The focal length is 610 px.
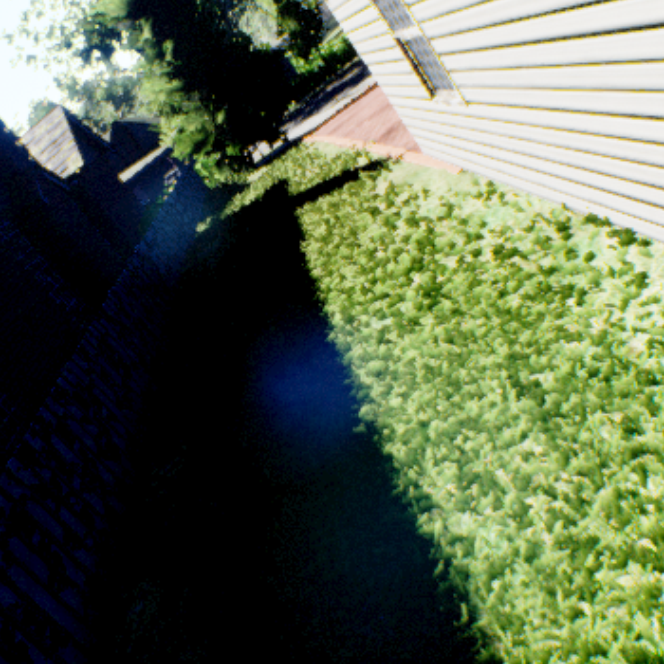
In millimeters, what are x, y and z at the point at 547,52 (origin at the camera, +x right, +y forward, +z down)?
(1258, 3746, -1678)

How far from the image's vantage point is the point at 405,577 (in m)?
3.15

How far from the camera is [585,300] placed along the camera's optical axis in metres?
4.15

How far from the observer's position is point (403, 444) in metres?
3.78

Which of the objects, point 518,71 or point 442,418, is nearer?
point 442,418

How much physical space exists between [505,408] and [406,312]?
5.30 ft

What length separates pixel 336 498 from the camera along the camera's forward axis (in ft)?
12.4

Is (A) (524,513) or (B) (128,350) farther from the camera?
(B) (128,350)

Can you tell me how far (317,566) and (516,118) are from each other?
361 centimetres

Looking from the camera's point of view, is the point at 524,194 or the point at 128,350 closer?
the point at 524,194

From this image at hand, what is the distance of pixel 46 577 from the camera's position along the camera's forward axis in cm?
427

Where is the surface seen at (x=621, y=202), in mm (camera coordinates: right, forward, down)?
(1880, 4317, -880)

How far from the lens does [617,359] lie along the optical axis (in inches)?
141

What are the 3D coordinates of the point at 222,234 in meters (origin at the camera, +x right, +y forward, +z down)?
(-2.49, 13.38, -2.22)

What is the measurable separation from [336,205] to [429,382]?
563 centimetres

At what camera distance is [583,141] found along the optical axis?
4.17 metres

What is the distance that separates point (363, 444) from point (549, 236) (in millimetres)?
2281

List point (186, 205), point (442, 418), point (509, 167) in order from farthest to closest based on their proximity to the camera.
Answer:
1. point (186, 205)
2. point (509, 167)
3. point (442, 418)

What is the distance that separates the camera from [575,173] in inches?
183

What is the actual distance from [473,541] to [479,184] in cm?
460

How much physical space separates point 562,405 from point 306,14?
39.5 meters

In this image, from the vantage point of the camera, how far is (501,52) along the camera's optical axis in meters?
4.28

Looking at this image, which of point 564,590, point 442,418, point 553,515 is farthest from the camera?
point 442,418
